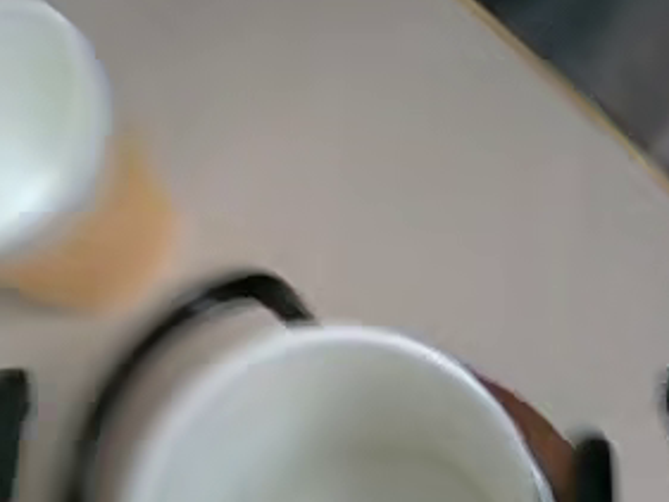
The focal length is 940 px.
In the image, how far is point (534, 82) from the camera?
293mm

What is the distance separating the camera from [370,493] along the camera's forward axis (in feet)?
0.782

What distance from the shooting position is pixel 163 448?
0.173 metres

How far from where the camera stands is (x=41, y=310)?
0.963 ft

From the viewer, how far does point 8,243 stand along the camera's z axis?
224mm

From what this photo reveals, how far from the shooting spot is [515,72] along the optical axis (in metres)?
0.295

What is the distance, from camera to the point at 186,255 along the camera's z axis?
0.292 m

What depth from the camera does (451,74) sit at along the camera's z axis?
0.298m

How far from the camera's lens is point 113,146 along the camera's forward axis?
239mm
